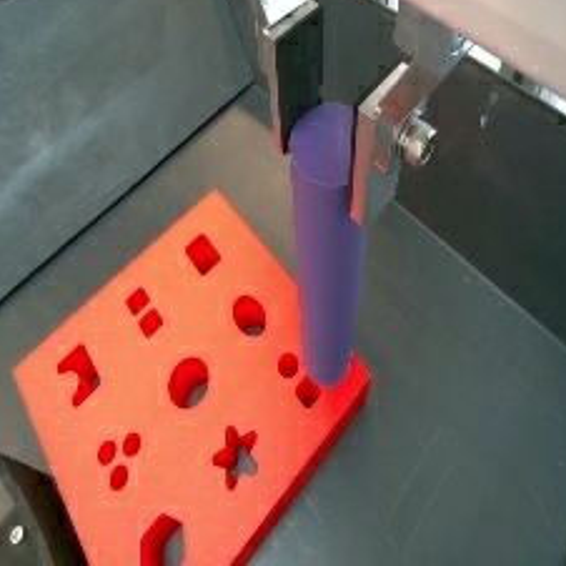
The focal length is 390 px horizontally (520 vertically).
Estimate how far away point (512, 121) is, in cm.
31.3
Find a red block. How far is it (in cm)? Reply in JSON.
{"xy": [174, 364], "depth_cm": 34.2}
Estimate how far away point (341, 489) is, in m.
0.34
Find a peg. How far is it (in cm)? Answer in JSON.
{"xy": [326, 251], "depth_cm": 16.2}
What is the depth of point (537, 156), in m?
0.31
